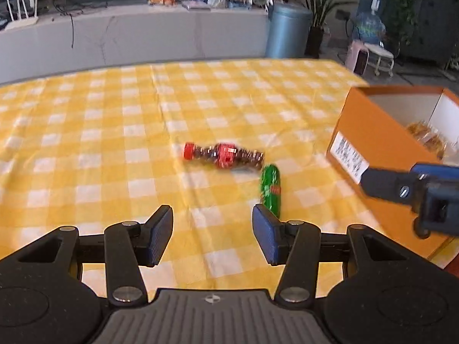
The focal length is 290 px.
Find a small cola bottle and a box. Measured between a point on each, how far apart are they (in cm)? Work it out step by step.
Small cola bottle: pixel (226, 156), depth ≈ 33.0 cm
Box: pixel (377, 114), depth ≈ 28.3 cm
Offset across the image ≈ 17.7 cm
Depth offset = 33.0 - 28.3 = 4.7 cm
Straight-line distance = √(offset across the image² + depth offset²) = √(17.7² + 4.7²) = 18.3 cm
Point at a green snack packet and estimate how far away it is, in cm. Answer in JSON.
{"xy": [271, 175], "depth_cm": 31.8}
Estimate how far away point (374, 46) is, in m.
1.914
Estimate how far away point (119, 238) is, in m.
0.088
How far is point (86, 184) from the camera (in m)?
0.306
